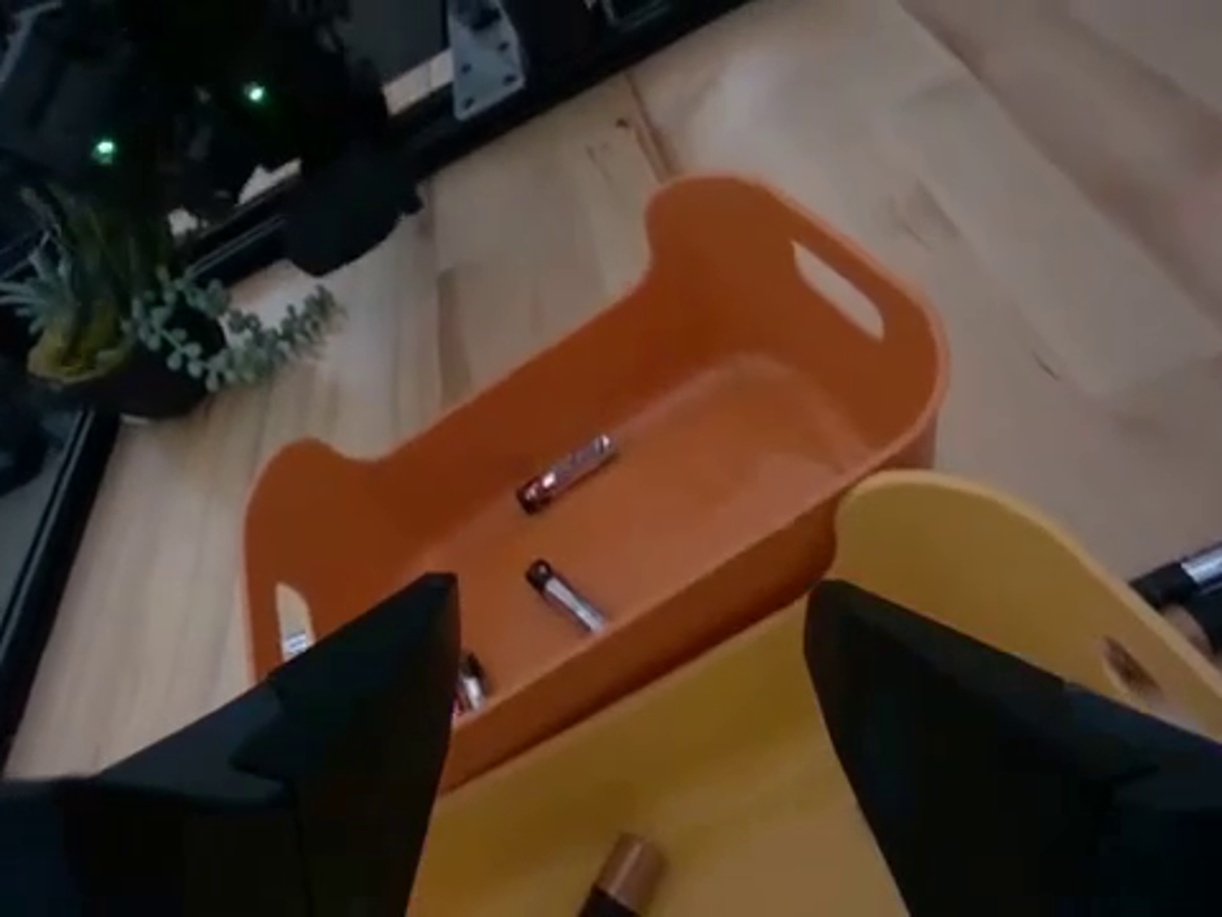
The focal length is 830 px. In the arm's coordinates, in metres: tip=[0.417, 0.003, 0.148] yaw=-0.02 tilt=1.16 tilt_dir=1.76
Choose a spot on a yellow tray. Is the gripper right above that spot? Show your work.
Yellow tray: at (698, 767)
Going straight down, the gripper lands at: (854, 905)
Offset right in the picture ≈ -0.032 m
Offset up in the picture ≈ 0.035 m
Picture right, in the arm's axes = (cos(yaw), sin(yaw)) = (cos(-0.02), sin(-0.02)) = (1.000, -0.020)
Picture up, in the arm's axes = (-sin(yaw), cos(yaw)) = (0.020, 1.000)
Move = offset right × picture right + offset up × picture up = -0.032 × (1.000, -0.020) + 0.035 × (0.020, 1.000) = (-0.031, 0.036) m
Target = tip + move = (0.417, 0.003) + (-0.031, 0.036) = (0.386, 0.039) m
Length of the move = √((-0.031)² + 0.036²) = 0.048 m
Lined up (within 0.02 m)? 0.048 ≥ 0.02, so no
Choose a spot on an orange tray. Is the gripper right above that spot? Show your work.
Orange tray: at (757, 403)
Going straight down, the gripper lands at: (854, 905)
Offset right in the picture ≈ 0.008 m, after correcting for the viewing angle (in raw pixels, the point is left of the landing spot)
Offset up in the picture ≈ 0.166 m
Picture right, in the arm's axes = (cos(yaw), sin(yaw)) = (cos(-0.02), sin(-0.02)) = (1.000, -0.020)
Picture up, in the arm's axes = (-sin(yaw), cos(yaw)) = (0.020, 1.000)
Move = offset right × picture right + offset up × picture up = 0.008 × (1.000, -0.020) + 0.166 × (0.020, 1.000) = (0.011, 0.166) m
Target = tip + move = (0.417, 0.003) + (0.011, 0.166) = (0.428, 0.169) m
Length of the move = √(0.011² + 0.166²) = 0.166 m
Lined up (within 0.02 m)? 0.166 ≥ 0.02, so no
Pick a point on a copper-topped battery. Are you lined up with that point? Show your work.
Copper-topped battery: at (535, 495)
Going straight down, the gripper lands at: (854, 905)
Offset right in the picture ≈ -0.080 m
Offset up in the picture ≈ 0.149 m
Picture right, in the arm's axes = (cos(yaw), sin(yaw)) = (cos(-0.02), sin(-0.02)) = (1.000, -0.020)
Picture up, in the arm's axes = (-sin(yaw), cos(yaw)) = (0.020, 1.000)
Move = offset right × picture right + offset up × picture up = -0.080 × (1.000, -0.020) + 0.149 × (0.020, 1.000) = (-0.077, 0.151) m
Target = tip + move = (0.417, 0.003) + (-0.077, 0.151) = (0.340, 0.154) m
Length of the move = √((-0.077)² + 0.151²) = 0.169 m
Lined up (within 0.02 m)? 0.169 ≥ 0.02, so no
